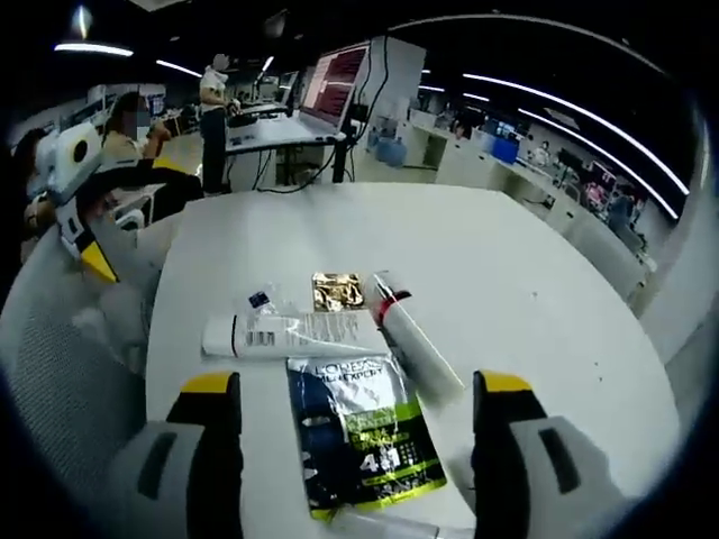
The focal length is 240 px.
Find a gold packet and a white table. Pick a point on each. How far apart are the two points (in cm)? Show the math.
Gold packet: pixel (336, 290), depth ≈ 29.9 cm
White table: pixel (528, 292), depth ≈ 35.5 cm
Difference in the image plane ≈ 34.6 cm
Depth difference = 35.5 - 29.9 = 5.6 cm
Distance = √(difference in the image plane² + depth difference²) = √(34.6² + 5.6²) = 35.1 cm
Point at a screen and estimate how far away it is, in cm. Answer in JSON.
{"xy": [337, 84], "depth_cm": 44.2}
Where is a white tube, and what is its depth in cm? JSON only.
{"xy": [292, 334], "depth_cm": 21.2}
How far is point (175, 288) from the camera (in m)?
0.25
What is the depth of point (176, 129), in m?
3.80
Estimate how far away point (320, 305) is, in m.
0.28
